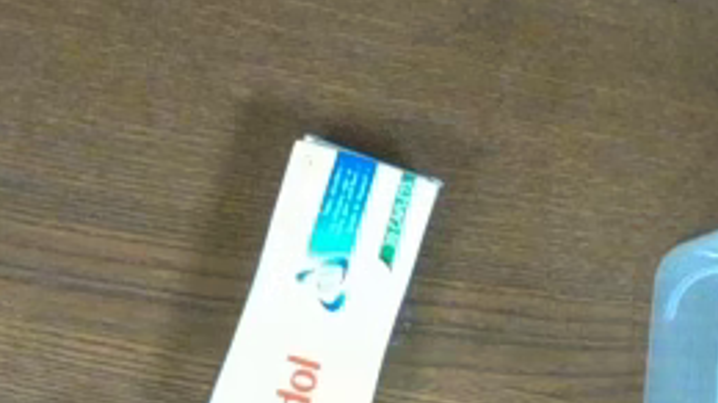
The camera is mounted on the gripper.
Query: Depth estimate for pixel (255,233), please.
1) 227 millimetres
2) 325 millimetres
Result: 2
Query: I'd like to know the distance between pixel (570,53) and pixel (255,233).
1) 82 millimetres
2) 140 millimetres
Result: 2
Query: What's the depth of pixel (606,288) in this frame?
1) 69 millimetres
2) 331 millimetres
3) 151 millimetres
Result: 2
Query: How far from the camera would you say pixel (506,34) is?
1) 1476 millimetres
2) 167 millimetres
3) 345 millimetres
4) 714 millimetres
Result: 3
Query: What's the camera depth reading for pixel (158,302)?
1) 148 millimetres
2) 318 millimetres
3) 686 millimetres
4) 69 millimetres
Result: 2
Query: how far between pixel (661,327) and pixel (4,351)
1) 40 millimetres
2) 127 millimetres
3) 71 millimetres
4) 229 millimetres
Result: 4
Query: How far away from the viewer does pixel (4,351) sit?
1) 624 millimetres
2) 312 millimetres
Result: 2
